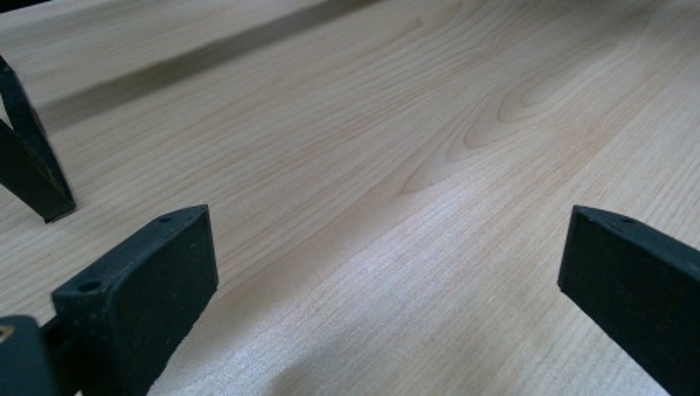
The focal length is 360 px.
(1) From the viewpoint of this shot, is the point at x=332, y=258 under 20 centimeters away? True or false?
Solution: True.
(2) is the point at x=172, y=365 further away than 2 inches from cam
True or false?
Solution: True.
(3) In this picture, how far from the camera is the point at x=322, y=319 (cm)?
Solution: 12.4 centimeters.
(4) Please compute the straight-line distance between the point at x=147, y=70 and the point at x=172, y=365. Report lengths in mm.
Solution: 226 millimeters.
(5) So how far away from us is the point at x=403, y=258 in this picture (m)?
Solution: 0.138 meters.
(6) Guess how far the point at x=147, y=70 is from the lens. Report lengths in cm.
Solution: 26.1 centimeters.
